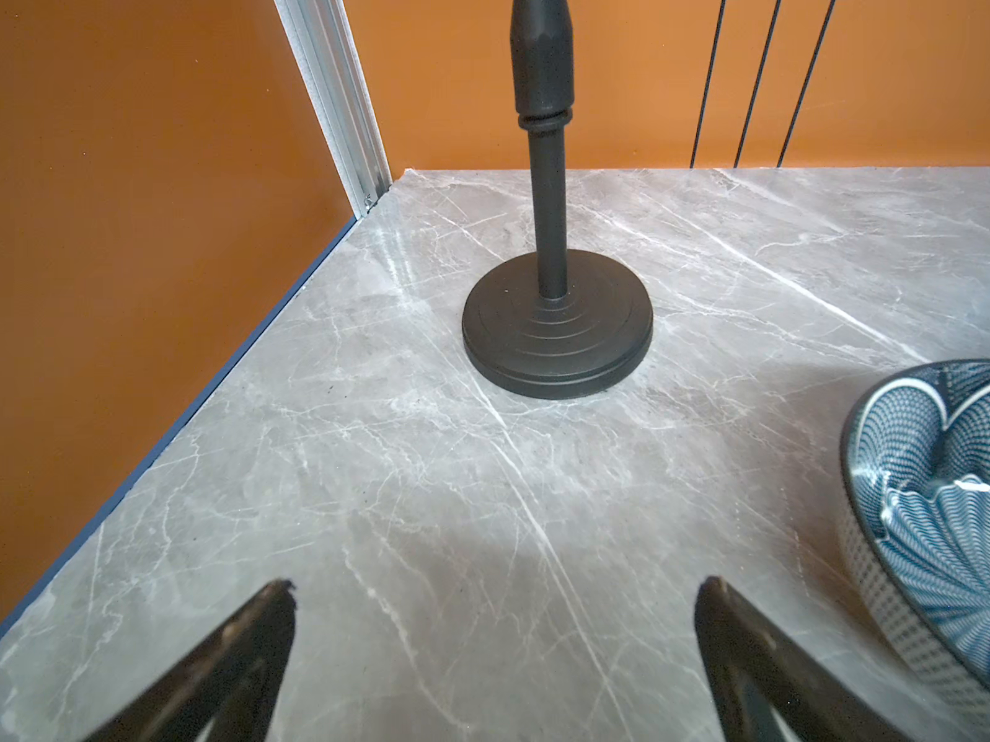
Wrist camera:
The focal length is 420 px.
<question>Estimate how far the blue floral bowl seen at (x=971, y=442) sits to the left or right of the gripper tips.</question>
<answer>Something like 16.9 centimetres to the right.</answer>
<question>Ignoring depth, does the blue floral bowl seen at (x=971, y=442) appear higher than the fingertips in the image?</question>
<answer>Yes.</answer>
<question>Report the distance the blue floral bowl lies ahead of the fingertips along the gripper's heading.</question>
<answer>Estimated 5.8 centimetres.</answer>
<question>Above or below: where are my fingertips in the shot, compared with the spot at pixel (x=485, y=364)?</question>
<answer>The fingertips appear below the spot at pixel (x=485, y=364) in the shot.</answer>
